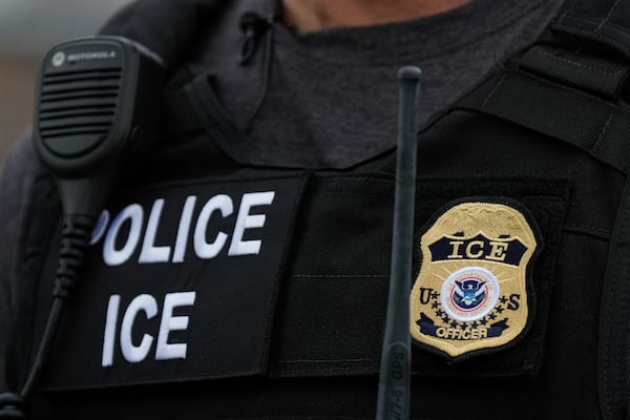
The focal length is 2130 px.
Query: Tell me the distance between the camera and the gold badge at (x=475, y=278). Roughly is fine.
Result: That's 114 centimetres.
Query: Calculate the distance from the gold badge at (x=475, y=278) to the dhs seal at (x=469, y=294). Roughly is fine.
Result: 1 centimetre
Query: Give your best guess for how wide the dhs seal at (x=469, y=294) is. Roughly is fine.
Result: Around 3 centimetres, I'd say.
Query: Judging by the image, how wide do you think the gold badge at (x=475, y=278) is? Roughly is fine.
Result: I'd put it at 6 centimetres.
